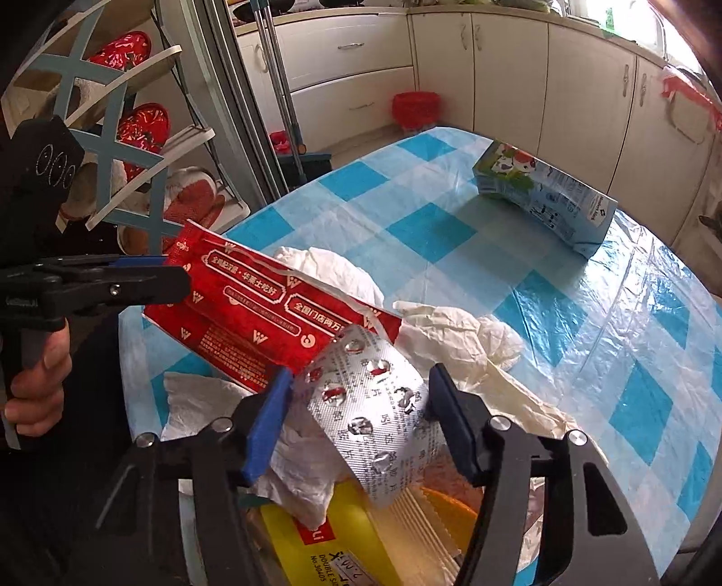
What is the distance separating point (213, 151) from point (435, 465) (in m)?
0.570

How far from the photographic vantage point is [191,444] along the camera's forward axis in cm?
6.4

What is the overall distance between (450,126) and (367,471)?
1601mm

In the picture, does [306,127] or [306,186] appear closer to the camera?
[306,186]

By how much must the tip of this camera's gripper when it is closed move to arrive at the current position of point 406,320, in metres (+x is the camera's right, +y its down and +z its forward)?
(0.021, -0.028, 0.006)

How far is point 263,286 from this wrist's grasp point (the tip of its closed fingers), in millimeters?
69

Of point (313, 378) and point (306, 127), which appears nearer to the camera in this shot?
point (313, 378)

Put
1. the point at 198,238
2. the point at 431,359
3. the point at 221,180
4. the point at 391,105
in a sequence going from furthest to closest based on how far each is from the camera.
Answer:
1. the point at 391,105
2. the point at 221,180
3. the point at 198,238
4. the point at 431,359

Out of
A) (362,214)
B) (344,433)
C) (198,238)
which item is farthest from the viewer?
(362,214)

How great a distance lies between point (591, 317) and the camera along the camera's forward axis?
0.146 metres

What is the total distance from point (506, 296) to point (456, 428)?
121 millimetres

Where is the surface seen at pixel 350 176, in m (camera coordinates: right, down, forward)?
(-0.011, -0.136, 0.279)

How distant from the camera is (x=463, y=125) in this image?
1.157m

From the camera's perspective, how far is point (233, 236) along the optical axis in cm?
24.8

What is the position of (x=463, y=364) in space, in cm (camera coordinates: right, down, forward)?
(4.8, 2.9, 12.2)

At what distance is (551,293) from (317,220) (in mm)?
203

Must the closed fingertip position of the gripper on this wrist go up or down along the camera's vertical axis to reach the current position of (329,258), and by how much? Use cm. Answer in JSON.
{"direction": "up", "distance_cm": 6.0}

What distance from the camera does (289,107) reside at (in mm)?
635

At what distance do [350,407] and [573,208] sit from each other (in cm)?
20.1

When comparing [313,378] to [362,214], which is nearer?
[313,378]

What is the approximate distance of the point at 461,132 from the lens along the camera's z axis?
1.051ft

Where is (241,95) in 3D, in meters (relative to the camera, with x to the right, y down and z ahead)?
(-0.259, -0.451, 0.436)

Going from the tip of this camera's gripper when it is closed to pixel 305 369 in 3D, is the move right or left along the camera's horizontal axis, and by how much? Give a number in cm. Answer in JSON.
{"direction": "left", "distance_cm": 2.6}

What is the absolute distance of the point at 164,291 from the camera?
107 mm

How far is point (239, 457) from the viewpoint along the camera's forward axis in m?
0.063

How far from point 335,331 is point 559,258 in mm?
186

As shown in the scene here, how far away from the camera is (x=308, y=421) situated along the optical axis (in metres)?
0.099
